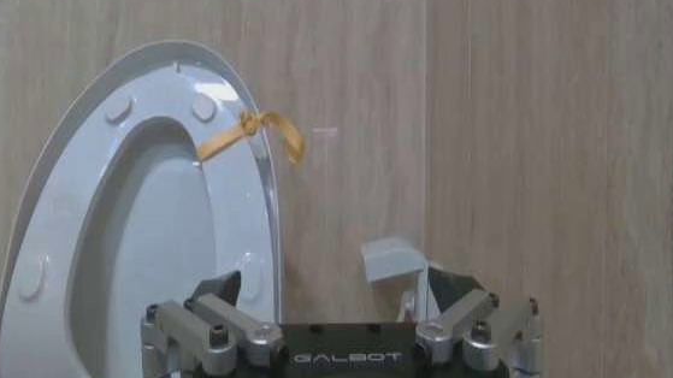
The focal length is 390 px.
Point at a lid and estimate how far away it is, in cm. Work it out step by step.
Position in the image: (161, 277)
Opposite edges: (12, 237), (281, 260)
Size in pixels = sqrt((281 - 12)^2 + (260 - 237)^2) = 270 px
Actual size: about 38.6 cm
Distance = focal length * actual size / size in pixels = 390 * 38.6 / 270 = 55.8 cm
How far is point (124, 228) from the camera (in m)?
0.60
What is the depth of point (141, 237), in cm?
59.7
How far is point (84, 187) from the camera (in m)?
0.56
